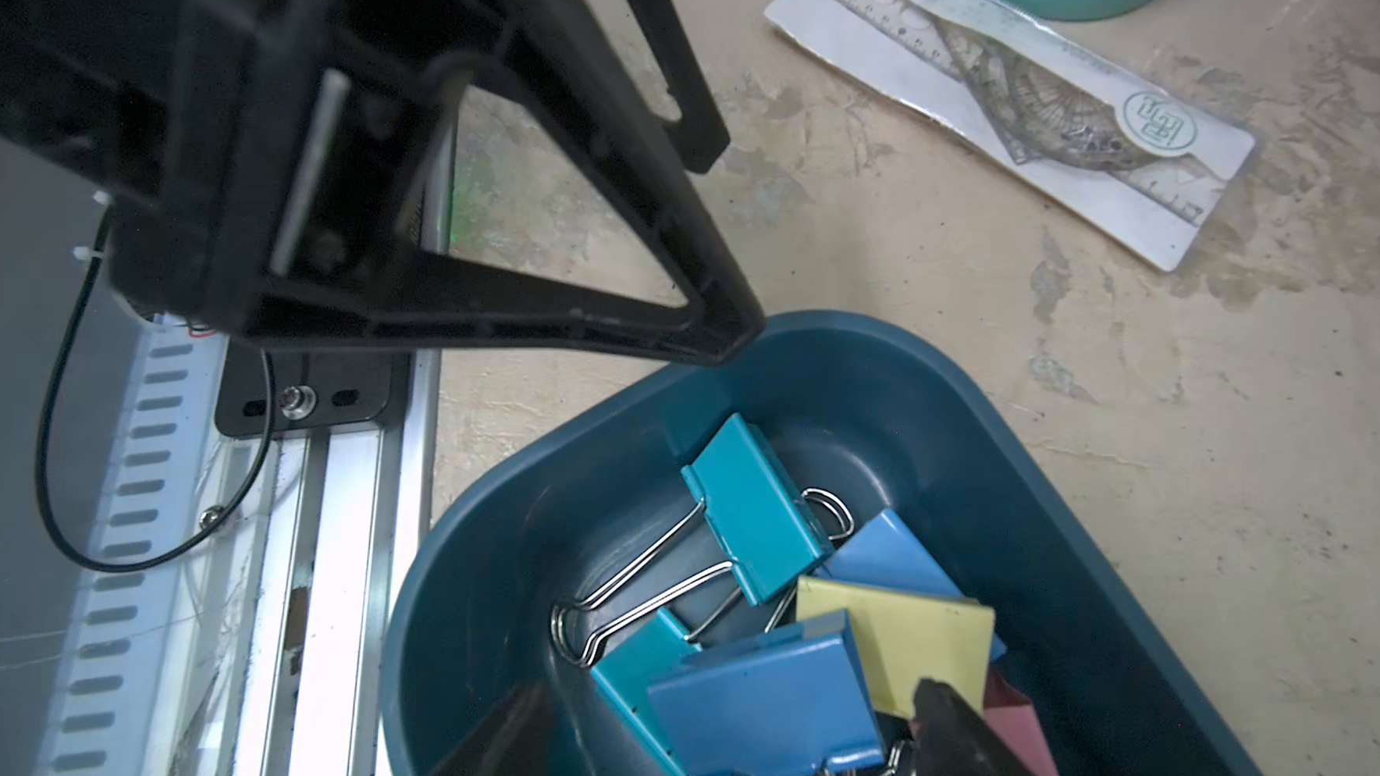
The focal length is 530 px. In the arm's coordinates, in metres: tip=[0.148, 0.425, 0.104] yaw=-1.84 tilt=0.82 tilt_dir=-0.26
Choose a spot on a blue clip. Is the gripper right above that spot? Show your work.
Blue clip: at (762, 716)
Where the gripper would land: (736, 693)
Offset right in the picture ≈ 0.007 m
Offset up in the picture ≈ -0.005 m
Picture right, in the arm's axes = (cos(yaw), sin(yaw)) = (cos(-1.84), sin(-1.84)) = (-0.266, -0.964)
Picture up, in the arm's axes = (-sin(yaw), cos(yaw)) = (0.964, -0.266)
Move = offset right × picture right + offset up × picture up = 0.007 × (-0.266, -0.964) + (-0.005) × (0.964, -0.266) = (-0.007, -0.005) m
New position = tip + move = (0.148, 0.425) + (-0.007, -0.005) = (0.141, 0.420) m
Distance to move = √((-0.007)² + (-0.005)²) = 0.009 m
Lined up (within 0.02 m)? 0.009 < 0.02, so yes
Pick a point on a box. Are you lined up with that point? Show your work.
Box: at (883, 377)
Where the gripper would land: (736, 693)
Offset right in the picture ≈ 0.042 m
Offset up in the picture ≈ 0.079 m
Picture right, in the arm's axes = (cos(yaw), sin(yaw)) = (cos(-1.84), sin(-1.84)) = (-0.266, -0.964)
Picture up, in the arm's axes = (-sin(yaw), cos(yaw)) = (0.964, -0.266)
Move = offset right × picture right + offset up × picture up = 0.042 × (-0.266, -0.964) + 0.079 × (0.964, -0.266) = (0.065, -0.062) m
New position = tip + move = (0.148, 0.425) + (0.065, -0.062) = (0.213, 0.363) m
Distance to move = √(0.065² + (-0.062)²) = 0.090 m
Lined up (within 0.02 m)? 0.090 ≥ 0.02, so no
